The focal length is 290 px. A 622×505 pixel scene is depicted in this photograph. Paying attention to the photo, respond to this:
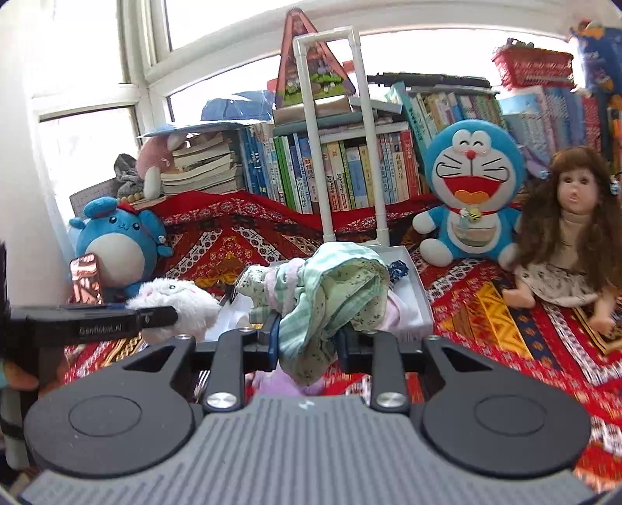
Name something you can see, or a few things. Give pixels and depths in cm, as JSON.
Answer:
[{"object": "bunched mint-green patterned cloth", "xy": [331, 299], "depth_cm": 10.8}, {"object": "red patterned blanket", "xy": [486, 311], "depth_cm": 32.7}]

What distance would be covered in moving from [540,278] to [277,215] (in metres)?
0.496

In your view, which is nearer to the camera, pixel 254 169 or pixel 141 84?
pixel 254 169

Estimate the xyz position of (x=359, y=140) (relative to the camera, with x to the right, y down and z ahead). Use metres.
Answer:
(0.105, -0.217, 0.553)

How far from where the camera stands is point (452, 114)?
500 mm

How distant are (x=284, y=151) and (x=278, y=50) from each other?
1.099 ft

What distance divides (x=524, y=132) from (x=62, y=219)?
1.041m

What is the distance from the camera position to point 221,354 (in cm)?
7.8

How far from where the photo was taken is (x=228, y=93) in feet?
2.427

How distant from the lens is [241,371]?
0.229 ft

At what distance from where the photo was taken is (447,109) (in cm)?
49.9

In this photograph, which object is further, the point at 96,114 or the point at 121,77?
the point at 121,77

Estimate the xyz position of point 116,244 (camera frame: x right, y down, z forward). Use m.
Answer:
(-0.410, -0.007, 0.523)

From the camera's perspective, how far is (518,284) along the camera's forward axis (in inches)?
12.62

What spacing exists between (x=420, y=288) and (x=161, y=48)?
1022mm

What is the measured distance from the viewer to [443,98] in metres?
0.493

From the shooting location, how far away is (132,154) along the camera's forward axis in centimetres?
74.9

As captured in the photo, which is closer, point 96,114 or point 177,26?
point 96,114
